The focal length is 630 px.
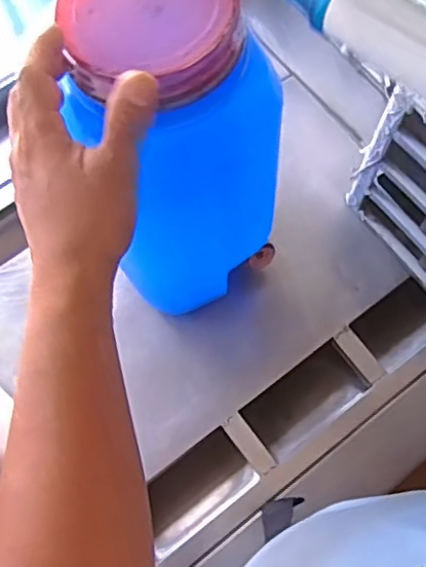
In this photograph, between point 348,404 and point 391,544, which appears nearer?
point 391,544

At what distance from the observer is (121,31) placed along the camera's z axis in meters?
0.401

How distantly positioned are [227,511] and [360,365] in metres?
0.236

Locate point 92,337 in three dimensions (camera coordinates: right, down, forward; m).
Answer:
(-0.064, 0.029, 0.343)

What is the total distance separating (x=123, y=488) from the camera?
0.341 metres

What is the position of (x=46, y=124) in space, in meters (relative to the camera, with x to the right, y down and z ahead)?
(-0.090, -0.086, 0.352)

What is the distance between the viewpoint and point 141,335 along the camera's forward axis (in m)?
0.777

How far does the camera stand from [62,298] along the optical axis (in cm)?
33.9

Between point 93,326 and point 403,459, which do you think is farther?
point 403,459

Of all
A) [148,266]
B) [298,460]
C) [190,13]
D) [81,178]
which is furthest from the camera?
[298,460]

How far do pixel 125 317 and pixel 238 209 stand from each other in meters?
0.256

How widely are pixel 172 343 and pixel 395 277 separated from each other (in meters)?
0.299

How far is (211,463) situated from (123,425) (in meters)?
0.494

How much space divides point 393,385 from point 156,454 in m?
0.295

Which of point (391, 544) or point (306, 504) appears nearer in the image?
point (391, 544)

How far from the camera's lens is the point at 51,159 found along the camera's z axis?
0.346m

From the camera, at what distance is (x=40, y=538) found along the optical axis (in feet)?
1.007

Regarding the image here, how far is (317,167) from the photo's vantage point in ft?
2.789

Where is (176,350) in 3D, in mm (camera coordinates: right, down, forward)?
(-44, 83, 773)

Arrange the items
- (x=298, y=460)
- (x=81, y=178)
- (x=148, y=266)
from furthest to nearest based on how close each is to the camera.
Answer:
1. (x=298, y=460)
2. (x=148, y=266)
3. (x=81, y=178)

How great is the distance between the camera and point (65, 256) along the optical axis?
0.341 m

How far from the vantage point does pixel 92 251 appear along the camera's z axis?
34.5cm

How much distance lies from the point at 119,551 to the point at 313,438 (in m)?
0.469
